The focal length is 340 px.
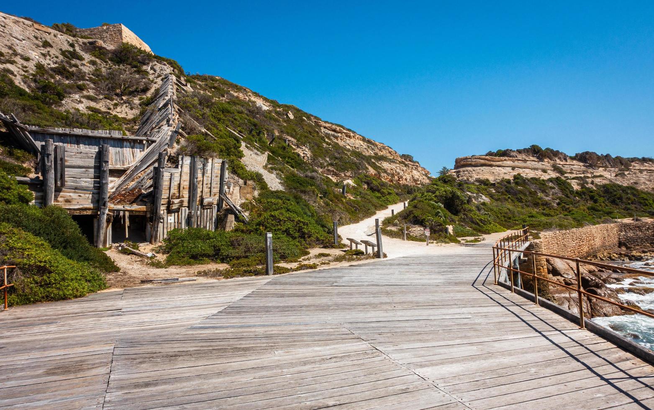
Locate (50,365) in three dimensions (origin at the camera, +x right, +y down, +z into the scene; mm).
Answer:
(-3154, 1835, 3906)

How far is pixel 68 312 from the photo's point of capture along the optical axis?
5.99 meters

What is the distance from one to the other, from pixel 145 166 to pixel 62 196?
349 cm

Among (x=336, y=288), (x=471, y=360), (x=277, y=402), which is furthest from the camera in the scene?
(x=336, y=288)

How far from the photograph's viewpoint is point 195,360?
4035 mm

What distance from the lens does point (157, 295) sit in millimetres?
7270

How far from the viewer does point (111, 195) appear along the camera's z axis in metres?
12.6

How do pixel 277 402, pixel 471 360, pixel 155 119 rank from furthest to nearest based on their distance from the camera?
pixel 155 119, pixel 471 360, pixel 277 402

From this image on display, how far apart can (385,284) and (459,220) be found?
77.3 feet

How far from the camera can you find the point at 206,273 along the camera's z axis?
10.1 metres

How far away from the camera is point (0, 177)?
9.84 meters

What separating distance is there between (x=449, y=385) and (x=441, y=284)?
5512mm

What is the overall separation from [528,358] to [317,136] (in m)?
47.6

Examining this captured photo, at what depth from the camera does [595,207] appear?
47.6 meters

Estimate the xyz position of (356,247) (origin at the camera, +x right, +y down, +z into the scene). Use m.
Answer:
(1.35, 1.95, 15.59)

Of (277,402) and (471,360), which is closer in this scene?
(277,402)

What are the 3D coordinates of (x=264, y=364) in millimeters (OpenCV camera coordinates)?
(-719, 1829, 3924)

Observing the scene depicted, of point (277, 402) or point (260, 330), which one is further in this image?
point (260, 330)

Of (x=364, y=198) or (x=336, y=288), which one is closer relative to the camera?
(x=336, y=288)

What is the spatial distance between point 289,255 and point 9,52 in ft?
91.0

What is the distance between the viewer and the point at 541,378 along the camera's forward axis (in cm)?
362

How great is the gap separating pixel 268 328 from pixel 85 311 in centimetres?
345

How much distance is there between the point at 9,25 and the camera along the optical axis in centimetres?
2761
